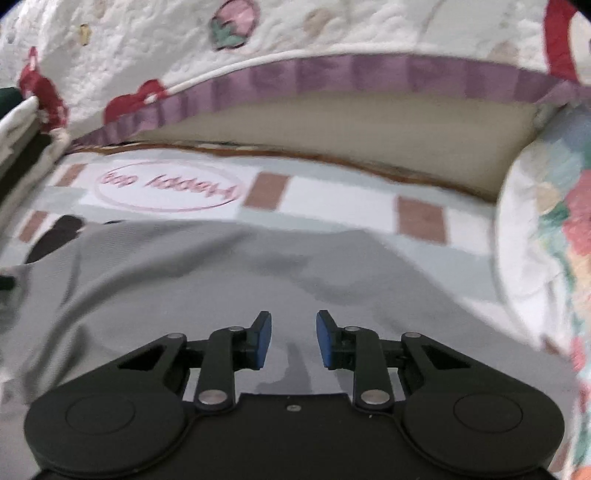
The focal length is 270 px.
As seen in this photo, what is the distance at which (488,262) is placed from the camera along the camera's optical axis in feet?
0.88

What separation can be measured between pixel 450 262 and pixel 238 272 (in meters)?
0.23

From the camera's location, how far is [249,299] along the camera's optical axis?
0.23 metres

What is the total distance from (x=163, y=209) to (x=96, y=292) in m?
0.14

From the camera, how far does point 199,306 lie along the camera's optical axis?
0.748 feet

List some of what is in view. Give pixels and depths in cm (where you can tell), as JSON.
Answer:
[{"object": "floral cushion", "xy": [547, 222]}, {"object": "quilted cover", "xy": [155, 44], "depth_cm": 25.9}]

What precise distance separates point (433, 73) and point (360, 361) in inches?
11.24

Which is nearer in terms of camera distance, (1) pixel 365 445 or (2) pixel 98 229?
(1) pixel 365 445

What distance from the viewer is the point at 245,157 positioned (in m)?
0.38

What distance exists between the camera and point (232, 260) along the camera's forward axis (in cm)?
26.4

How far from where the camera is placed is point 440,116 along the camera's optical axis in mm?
262

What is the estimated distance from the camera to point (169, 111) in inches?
13.79

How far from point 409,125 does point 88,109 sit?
555 millimetres

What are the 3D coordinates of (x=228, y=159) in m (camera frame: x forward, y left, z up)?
(0.378, 0.094, 0.142)

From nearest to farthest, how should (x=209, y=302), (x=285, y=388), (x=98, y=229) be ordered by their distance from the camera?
(x=285, y=388) → (x=209, y=302) → (x=98, y=229)

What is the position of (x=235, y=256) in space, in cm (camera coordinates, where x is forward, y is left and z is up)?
(26.7, 5.7, 0.0)

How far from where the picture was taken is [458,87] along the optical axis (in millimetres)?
206

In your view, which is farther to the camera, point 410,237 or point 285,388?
point 410,237
